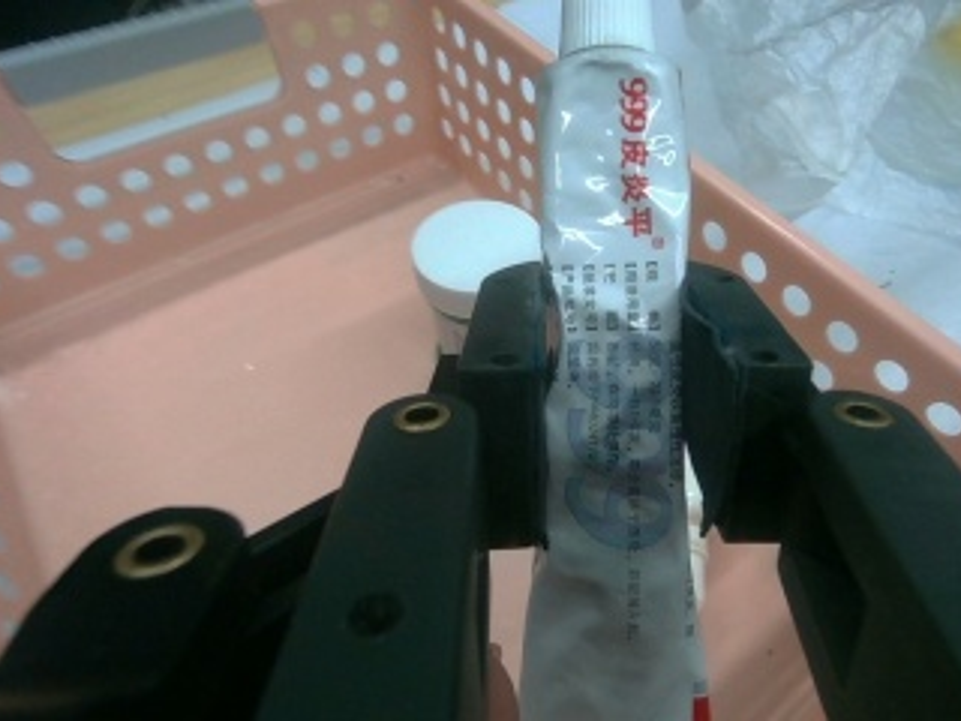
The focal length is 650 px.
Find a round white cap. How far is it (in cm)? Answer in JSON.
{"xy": [478, 235], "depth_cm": 19.8}
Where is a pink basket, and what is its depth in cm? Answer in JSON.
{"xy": [187, 322], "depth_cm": 24.3}
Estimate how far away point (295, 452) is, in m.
0.213
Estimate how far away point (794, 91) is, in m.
0.341
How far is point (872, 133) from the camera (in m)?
0.324
